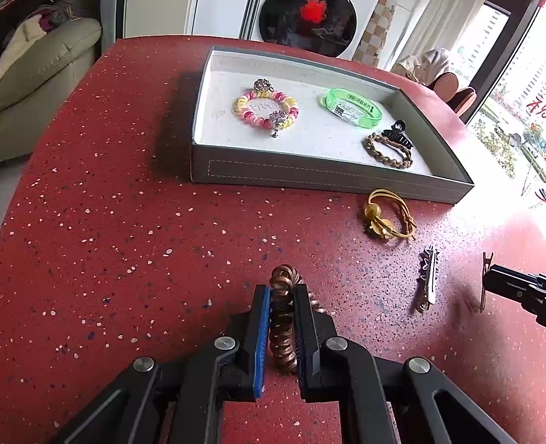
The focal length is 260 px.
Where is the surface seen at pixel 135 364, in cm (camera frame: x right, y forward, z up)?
(-4.4, 6.6, -4.4)

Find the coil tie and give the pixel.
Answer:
[282, 325]

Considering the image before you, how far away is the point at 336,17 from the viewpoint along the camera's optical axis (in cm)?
100.0

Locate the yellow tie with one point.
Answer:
(388, 220)

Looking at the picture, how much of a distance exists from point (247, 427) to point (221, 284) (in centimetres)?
8.3

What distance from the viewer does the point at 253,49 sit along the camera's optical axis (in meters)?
0.389

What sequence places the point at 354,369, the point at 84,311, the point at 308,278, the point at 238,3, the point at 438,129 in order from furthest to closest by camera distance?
the point at 238,3, the point at 438,129, the point at 308,278, the point at 84,311, the point at 354,369

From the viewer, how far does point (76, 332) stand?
10.9 centimetres

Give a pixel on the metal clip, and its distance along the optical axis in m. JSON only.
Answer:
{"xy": [427, 281], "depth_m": 0.175}

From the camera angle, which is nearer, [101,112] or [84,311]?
[84,311]

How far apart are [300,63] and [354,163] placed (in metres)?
0.210

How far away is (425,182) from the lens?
215 mm

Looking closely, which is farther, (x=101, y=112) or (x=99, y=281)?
(x=101, y=112)

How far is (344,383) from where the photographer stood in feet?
0.213

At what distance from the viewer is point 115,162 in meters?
0.184

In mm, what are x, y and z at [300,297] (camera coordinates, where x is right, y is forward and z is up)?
(11, 108, -32)

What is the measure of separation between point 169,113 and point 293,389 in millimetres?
253

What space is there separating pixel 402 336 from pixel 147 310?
162mm

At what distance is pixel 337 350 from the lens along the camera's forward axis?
0.075 m

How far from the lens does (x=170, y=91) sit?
0.257m
